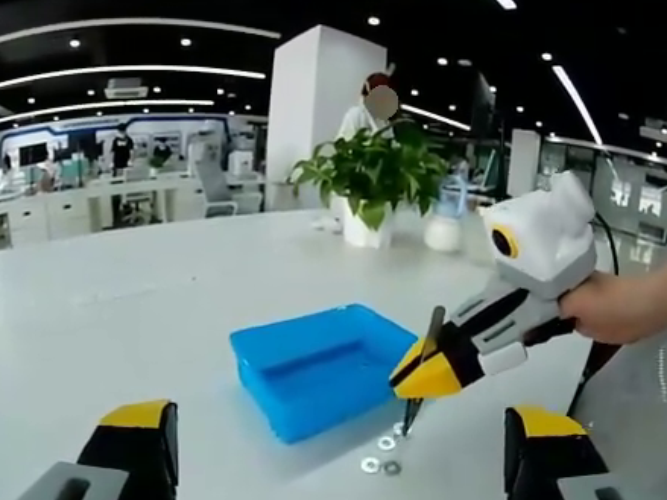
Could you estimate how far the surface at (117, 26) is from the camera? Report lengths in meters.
Approx. 2.411 m

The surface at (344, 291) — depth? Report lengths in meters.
Approx. 0.567 m

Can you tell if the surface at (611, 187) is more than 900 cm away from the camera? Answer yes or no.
No

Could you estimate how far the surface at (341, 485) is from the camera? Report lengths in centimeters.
Approx. 19.6 cm

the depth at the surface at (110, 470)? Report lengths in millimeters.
Approx. 50 mm

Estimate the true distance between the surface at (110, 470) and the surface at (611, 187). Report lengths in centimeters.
Approx. 612.2 cm

